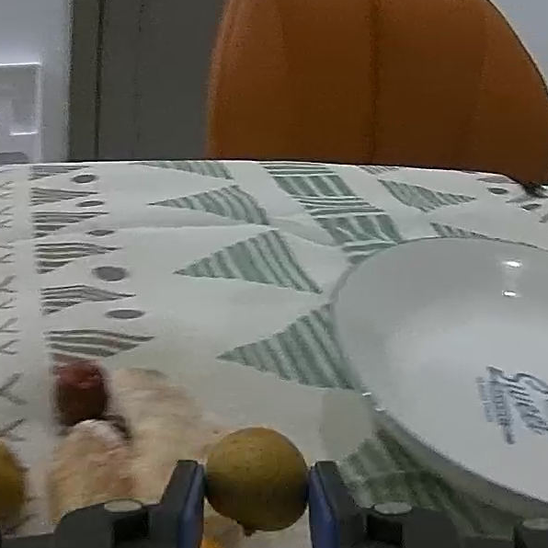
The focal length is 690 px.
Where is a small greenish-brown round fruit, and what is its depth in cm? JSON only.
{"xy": [256, 479], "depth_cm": 14.5}
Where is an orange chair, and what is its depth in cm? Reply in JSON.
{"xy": [382, 70], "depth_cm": 81.3}
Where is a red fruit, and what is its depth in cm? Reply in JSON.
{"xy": [81, 392], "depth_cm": 26.8}
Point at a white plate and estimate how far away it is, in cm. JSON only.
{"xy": [451, 300], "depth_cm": 35.8}
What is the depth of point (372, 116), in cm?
82.5
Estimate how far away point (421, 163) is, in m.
0.854
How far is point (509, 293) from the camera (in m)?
0.366
